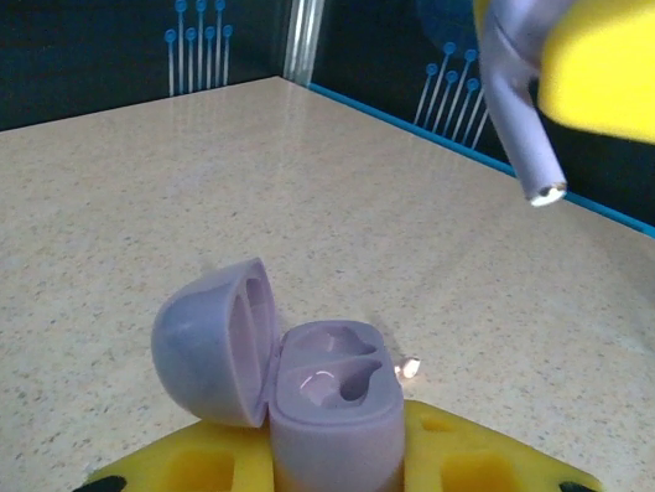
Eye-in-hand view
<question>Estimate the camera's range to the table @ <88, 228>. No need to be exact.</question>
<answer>0.44 meters.</answer>
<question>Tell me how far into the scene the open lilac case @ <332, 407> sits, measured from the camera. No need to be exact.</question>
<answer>0.07 meters.</answer>
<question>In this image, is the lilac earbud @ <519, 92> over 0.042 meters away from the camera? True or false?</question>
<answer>True.</answer>
